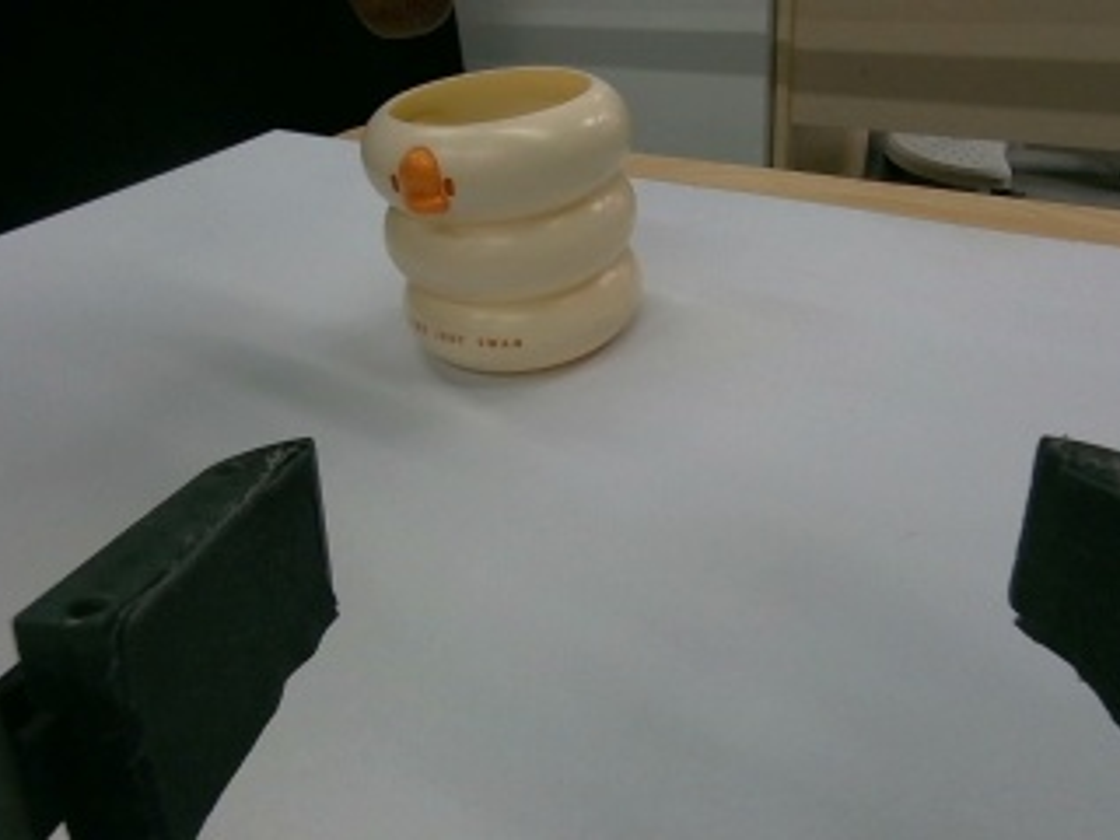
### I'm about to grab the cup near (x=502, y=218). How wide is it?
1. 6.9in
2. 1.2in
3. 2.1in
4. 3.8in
4

